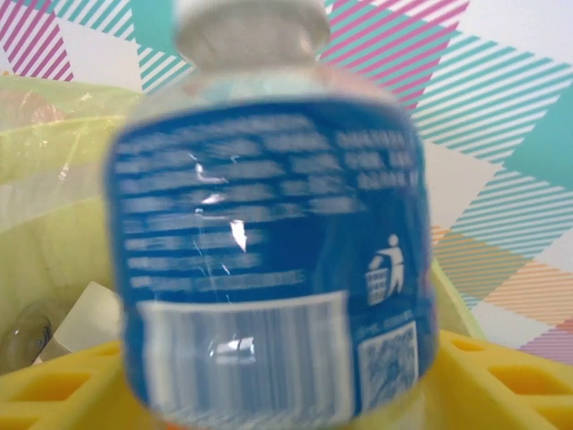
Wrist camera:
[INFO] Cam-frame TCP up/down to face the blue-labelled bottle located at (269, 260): up
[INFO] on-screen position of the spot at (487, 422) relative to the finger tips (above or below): below
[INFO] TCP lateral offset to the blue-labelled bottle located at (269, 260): 4 mm left
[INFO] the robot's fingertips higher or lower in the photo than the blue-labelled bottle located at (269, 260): lower
